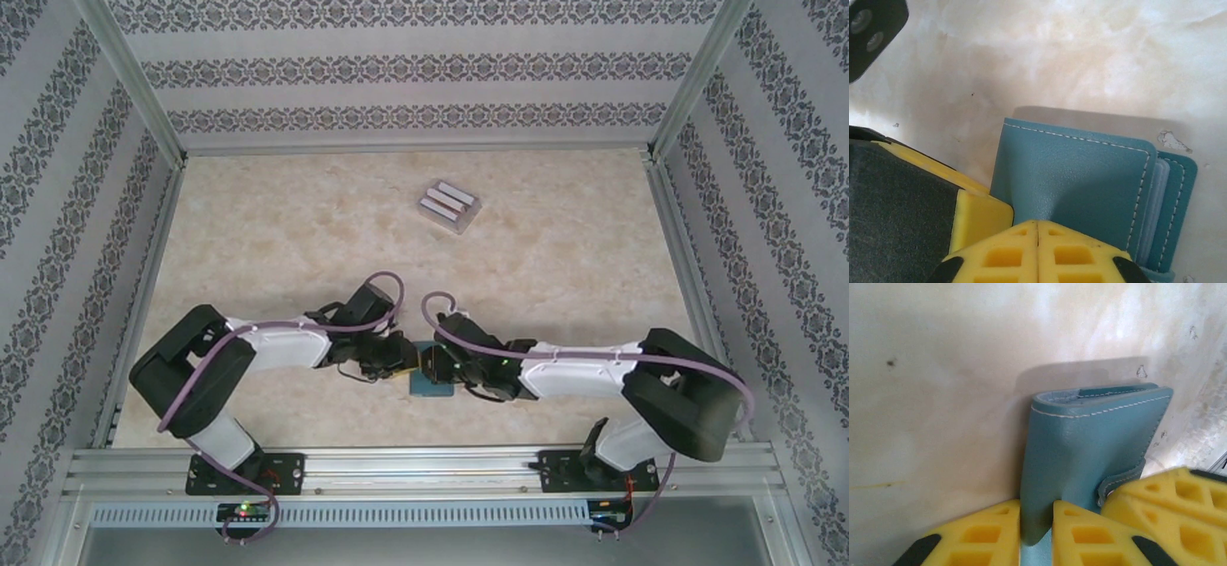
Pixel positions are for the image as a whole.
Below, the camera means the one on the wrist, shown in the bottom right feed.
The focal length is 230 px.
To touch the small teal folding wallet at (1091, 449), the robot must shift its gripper 0.020 m right, 0.028 m up and 0.002 m forward.
